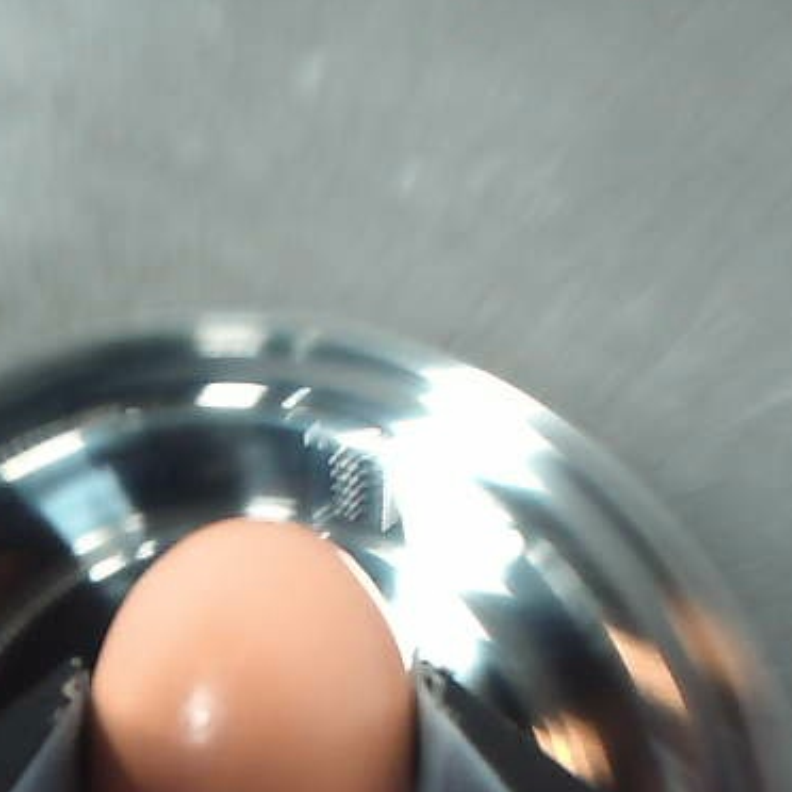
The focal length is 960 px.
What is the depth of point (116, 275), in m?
0.42
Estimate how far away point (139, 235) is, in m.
0.43
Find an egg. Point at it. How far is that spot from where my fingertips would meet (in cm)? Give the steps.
Where the fingertips would meet: pixel (261, 687), depth ≈ 13.4 cm
Egg: pixel (252, 759), depth ≈ 10.3 cm
Ahead = object depth - fingertip depth = 10.3 - 13.4 = -3.1 cm
Right of the fingertips ≈ -0.1 cm
Down from the fingertips ≈ 0.2 cm
Distance = sqrt(ahead^2 + right^2 + down^2) = sqrt((-3.1)^2 + (-0.1)^2 + 0.2^2) = 3.1 cm
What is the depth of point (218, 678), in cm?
10.6
